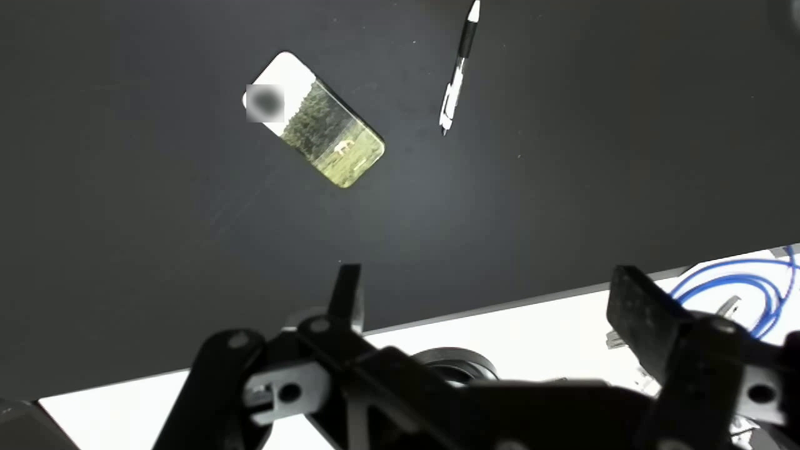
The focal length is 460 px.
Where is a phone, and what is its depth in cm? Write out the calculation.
Position in the image: (290, 102)
Edge pixels: (259, 75), (362, 174)
Apparent span = sqrt((362 - 259)^2 + (174 - 75)^2) = 143 px
Physical span: about 14.9 cm
Distance from the camera = focal length * physical span / apparent span = 460 * 14.9 / 143 = 47.9 cm
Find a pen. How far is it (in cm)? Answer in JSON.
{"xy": [470, 25], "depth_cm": 46.1}
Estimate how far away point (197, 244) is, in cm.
57.0
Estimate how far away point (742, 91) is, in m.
0.527
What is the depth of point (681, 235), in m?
0.626
